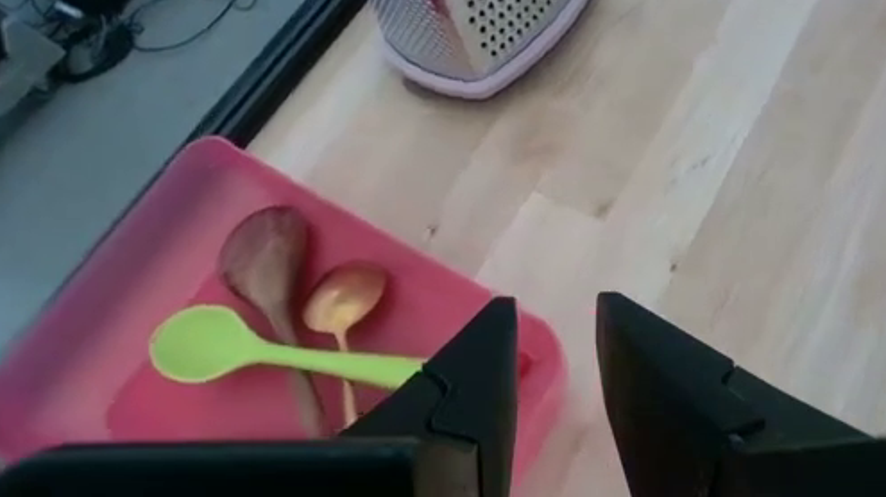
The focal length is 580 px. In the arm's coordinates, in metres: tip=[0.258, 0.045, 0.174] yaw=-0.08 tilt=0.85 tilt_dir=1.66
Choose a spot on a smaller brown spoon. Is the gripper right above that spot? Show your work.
Smaller brown spoon: pixel (344, 306)
Spot straight below the gripper: (597, 439)
Offset right in the picture ~ -0.134 m
Offset up in the picture ~ 0.072 m
Picture right, in the arm's axes = (cos(yaw), sin(yaw)) = (cos(-0.08), sin(-0.08)) = (0.997, -0.080)
Picture up, in the arm's axes = (-sin(yaw), cos(yaw)) = (0.080, 0.997)
Move = offset right * picture right + offset up * picture up = -0.134 * (0.997, -0.080) + 0.072 * (0.080, 0.997) = (-0.128, 0.083) m
Target = tip + move = (0.258, 0.045) + (-0.128, 0.083) = (0.130, 0.128) m
Length of the move = sqrt((-0.128)**2 + 0.083**2) = 0.153 m
Lined up (within 0.02 m)? 0.153 >= 0.02, so no
